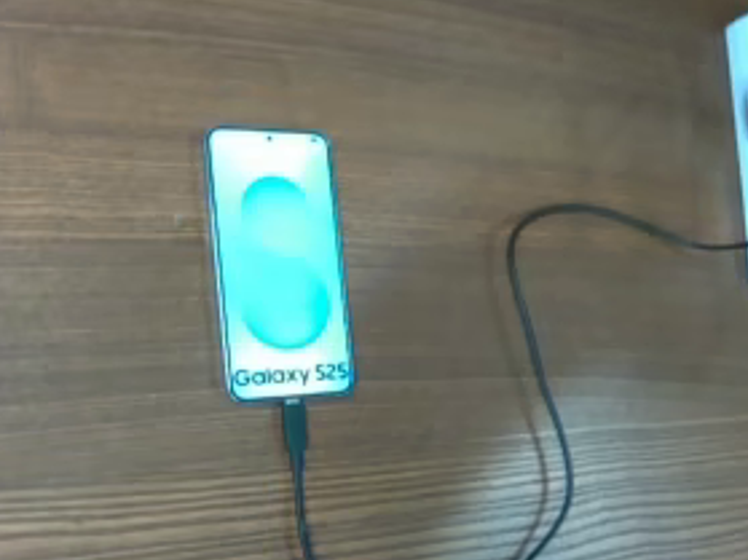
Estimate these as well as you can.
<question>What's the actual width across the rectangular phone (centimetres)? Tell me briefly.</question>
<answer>Maybe 7.2 cm.</answer>
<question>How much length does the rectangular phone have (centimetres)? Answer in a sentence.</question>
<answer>I'd say 14.4 cm.</answer>
